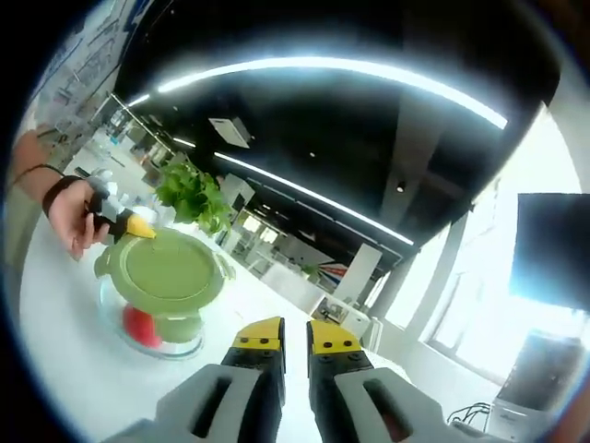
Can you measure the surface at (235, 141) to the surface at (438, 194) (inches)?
167.0 in

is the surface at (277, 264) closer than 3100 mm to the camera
yes

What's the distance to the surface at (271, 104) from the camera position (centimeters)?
260.1 cm

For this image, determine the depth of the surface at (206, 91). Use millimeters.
2868 mm

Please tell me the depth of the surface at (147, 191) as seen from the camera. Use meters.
1.056 m

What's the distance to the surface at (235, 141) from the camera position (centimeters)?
407.8 cm

